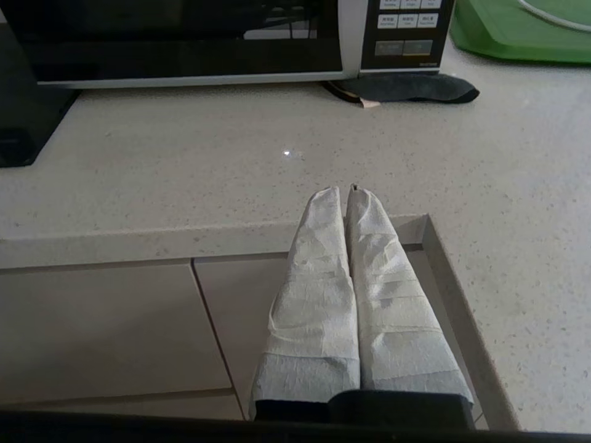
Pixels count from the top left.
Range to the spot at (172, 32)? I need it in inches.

17.0 inches

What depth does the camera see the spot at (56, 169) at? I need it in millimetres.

396 millimetres

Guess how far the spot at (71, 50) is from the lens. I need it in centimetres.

43.3 centimetres

